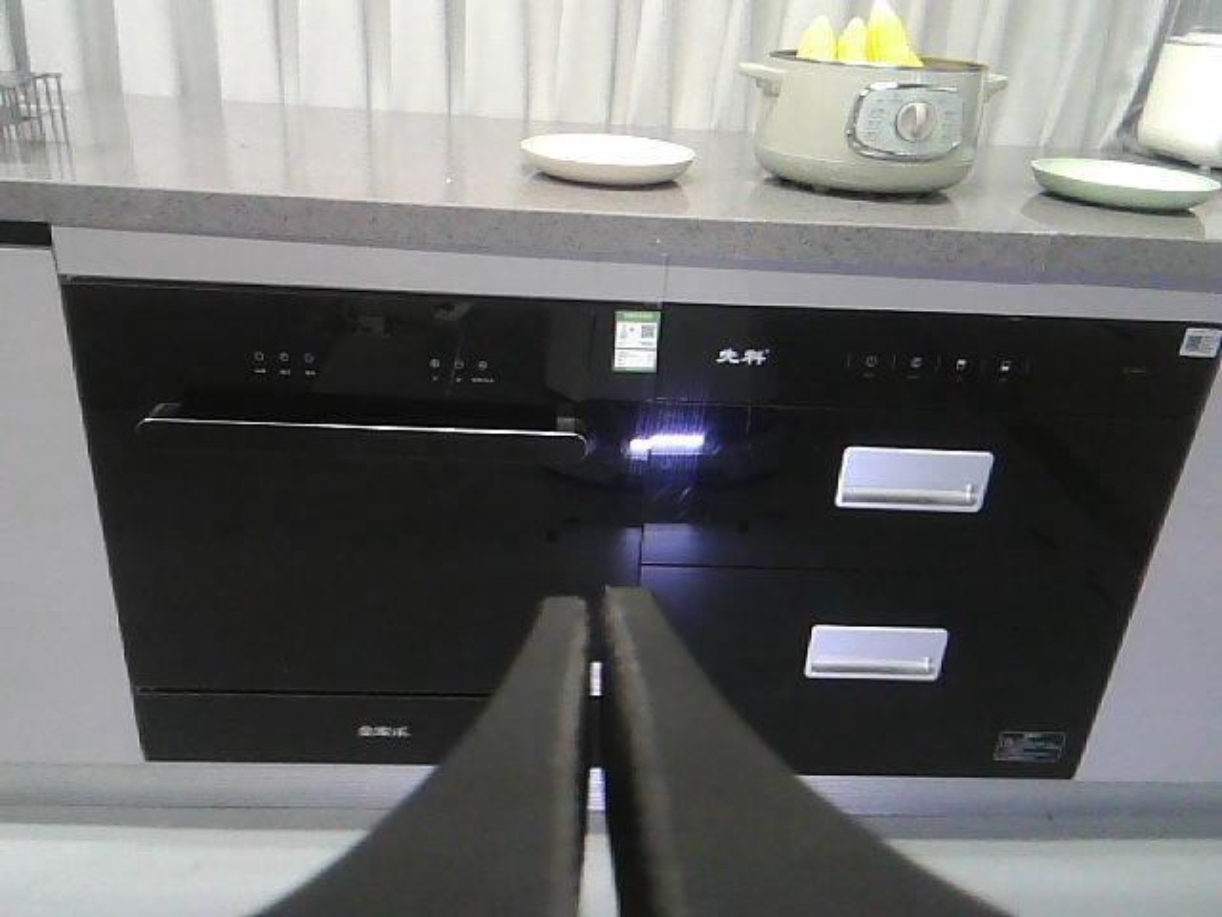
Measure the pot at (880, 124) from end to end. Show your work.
Physical size ≈ 23.1 cm
Opposite edges: (761, 117), (978, 130)
Size in the image = √((978 − 761)² + (130 − 117)²) = 217 px
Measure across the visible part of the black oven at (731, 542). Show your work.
Physical size ≈ 115.9 cm
Opposite edges: (104, 518), (1148, 558)
Size in the image = √((1148 − 104)² + (558 − 518)²) = 1045 px
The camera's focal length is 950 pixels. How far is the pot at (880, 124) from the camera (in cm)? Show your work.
Depth = focal length × physical size ÷ size in the image = 950 × 23.1 ÷ 217 = 101.1 cm
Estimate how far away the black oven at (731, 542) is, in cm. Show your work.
Depth = focal length × physical size ÷ size in the image = 950 × 115.9 ÷ 1045 = 105.4 cm
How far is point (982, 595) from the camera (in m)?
1.118
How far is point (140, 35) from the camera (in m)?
1.409
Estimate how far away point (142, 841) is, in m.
1.196
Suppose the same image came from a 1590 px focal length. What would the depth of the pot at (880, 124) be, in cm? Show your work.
Depth = focal length × physical size ÷ size in the image = 1590 × 23.1 ÷ 217 = 169.3 cm
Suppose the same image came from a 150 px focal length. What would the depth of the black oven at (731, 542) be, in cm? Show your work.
Depth = focal length × physical size ÷ size in the image = 150 × 115.9 ÷ 1045 = 16.6 cm
